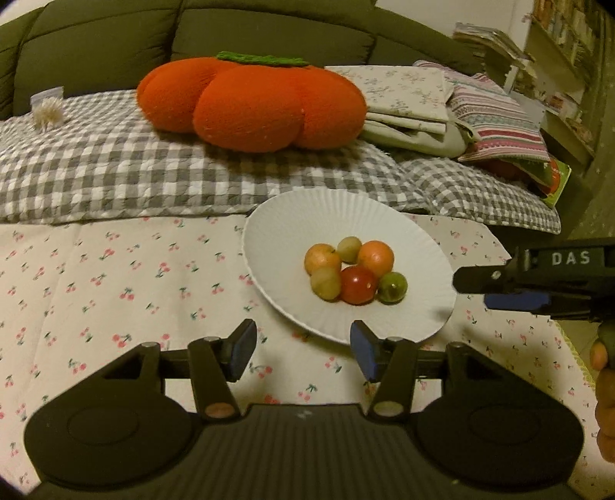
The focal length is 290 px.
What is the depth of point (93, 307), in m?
0.200
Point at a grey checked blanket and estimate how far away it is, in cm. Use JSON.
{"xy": [115, 173], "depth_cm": 27.3}
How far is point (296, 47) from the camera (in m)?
0.642
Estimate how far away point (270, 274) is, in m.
0.237
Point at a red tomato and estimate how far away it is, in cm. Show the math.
Location: (358, 285)
Edge pixels: (358, 305), (359, 265)
Apparent span = sqrt((359 - 358)**2 + (305 - 265)**2) = 40 px
Physical span ~ 3.5 cm
Depth = focal length * physical span / apparent span = 290 * 3.5 / 40 = 25.4 cm
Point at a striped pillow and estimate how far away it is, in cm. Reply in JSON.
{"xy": [496, 119], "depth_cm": 50.2}
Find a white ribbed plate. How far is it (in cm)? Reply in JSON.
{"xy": [291, 215], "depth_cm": 30.3}
